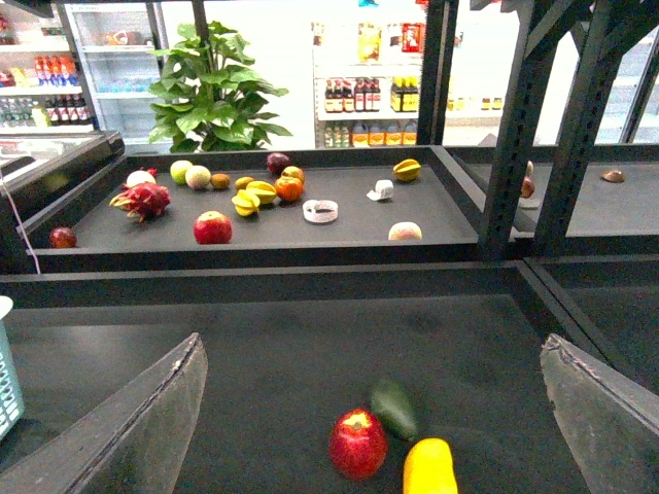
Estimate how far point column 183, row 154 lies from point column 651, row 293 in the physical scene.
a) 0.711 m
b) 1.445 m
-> b
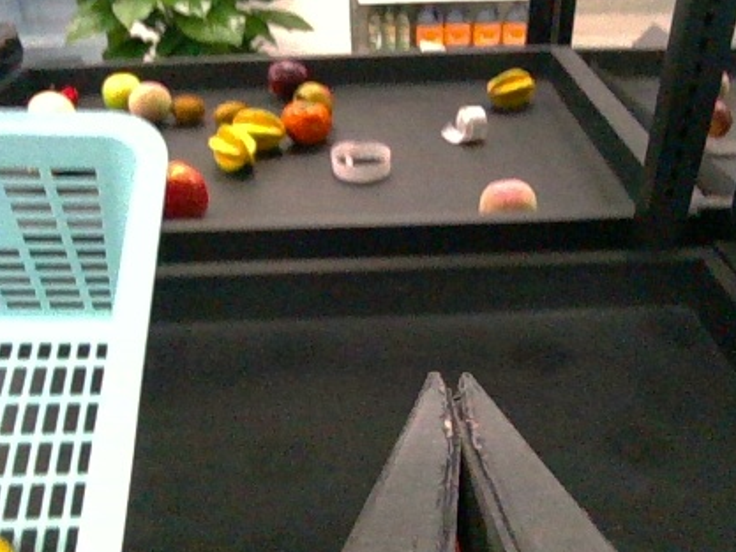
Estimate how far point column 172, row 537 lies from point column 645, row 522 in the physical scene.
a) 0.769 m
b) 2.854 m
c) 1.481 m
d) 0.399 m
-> d
